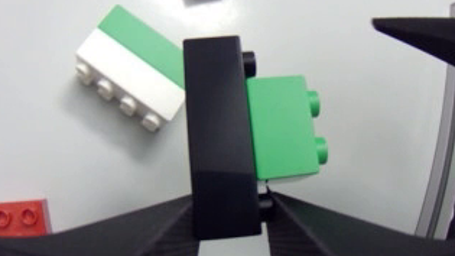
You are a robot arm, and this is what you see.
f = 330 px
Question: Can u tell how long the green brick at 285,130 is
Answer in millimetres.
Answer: 35 millimetres

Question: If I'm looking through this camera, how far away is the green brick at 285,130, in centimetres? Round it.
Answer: 11 centimetres

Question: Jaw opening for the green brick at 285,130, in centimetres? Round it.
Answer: 2 centimetres

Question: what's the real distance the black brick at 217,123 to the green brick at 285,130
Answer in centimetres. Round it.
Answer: 2 centimetres

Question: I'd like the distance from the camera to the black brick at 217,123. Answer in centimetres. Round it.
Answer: 11 centimetres

